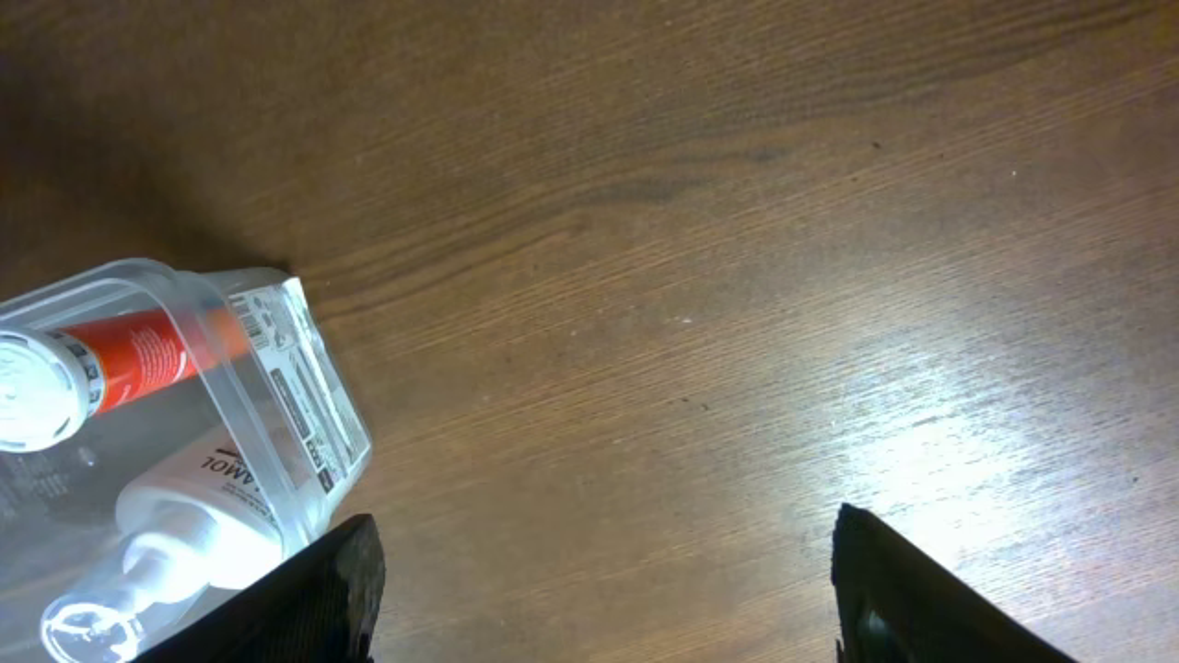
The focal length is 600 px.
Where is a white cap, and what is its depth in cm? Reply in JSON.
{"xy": [43, 374], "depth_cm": 15.9}
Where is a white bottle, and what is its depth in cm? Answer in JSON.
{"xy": [203, 536], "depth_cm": 20.8}
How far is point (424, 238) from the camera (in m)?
0.290
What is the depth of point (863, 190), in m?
0.282
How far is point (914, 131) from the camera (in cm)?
27.6
